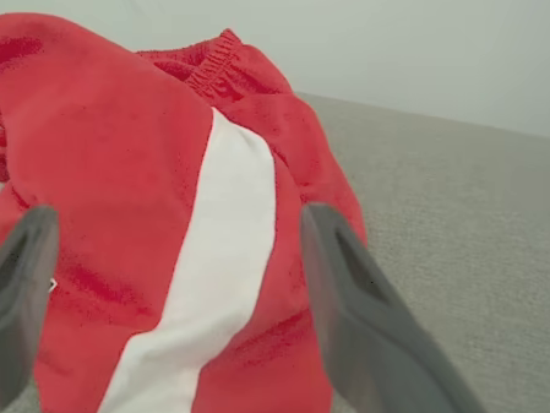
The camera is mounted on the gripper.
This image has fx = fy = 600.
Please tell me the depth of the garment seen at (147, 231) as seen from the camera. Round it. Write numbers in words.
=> twenty-three centimetres
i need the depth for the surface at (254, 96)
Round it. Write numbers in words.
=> thirty-four centimetres
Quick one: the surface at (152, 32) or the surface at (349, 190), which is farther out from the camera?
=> the surface at (152, 32)
